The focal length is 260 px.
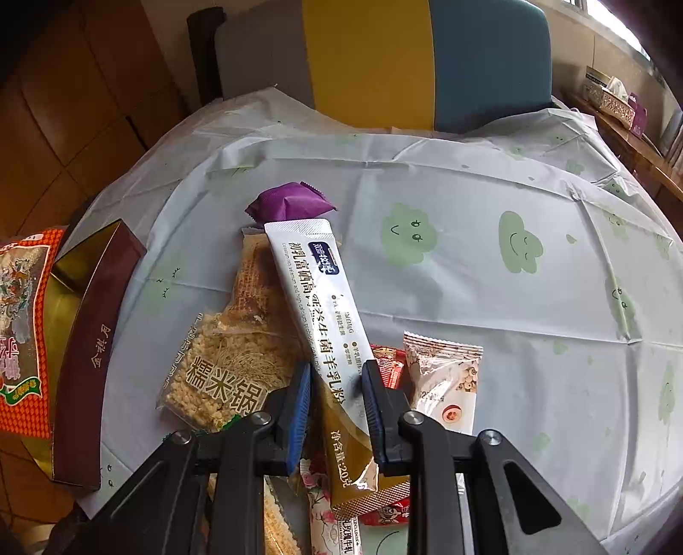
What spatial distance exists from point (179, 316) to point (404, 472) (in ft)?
0.642

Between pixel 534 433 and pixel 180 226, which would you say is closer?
pixel 534 433

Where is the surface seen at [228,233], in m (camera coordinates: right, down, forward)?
(-0.100, -0.061, 0.226)

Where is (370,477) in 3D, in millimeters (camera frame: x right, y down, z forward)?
(16, 82, 99)

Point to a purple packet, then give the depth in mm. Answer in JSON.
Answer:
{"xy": [290, 200], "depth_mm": 193}

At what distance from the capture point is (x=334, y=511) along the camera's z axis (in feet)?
0.310

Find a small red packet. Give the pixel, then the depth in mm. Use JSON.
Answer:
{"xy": [388, 366], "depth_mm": 137}

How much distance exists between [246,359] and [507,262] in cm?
19.6

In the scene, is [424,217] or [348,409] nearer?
[348,409]

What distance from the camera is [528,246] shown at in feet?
0.569

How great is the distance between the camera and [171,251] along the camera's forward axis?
0.229m

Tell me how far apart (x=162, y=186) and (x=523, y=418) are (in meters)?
0.510

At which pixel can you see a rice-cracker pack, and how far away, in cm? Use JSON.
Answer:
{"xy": [222, 371], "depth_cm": 14.0}

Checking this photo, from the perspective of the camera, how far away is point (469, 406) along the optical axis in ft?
0.394

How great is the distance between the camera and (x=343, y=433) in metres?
0.110

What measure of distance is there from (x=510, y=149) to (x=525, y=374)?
0.565m

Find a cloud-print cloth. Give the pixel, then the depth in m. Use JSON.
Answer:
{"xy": [512, 192], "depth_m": 0.204}

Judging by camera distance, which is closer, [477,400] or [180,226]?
[477,400]

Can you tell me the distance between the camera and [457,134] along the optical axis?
0.603 meters

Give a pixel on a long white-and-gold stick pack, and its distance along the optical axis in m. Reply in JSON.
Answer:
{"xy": [316, 299], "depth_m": 0.139}

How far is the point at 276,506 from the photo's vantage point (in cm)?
9.7

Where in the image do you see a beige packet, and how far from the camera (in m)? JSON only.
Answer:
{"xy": [444, 376], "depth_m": 0.128}

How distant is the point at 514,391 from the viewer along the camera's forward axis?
0.413 feet
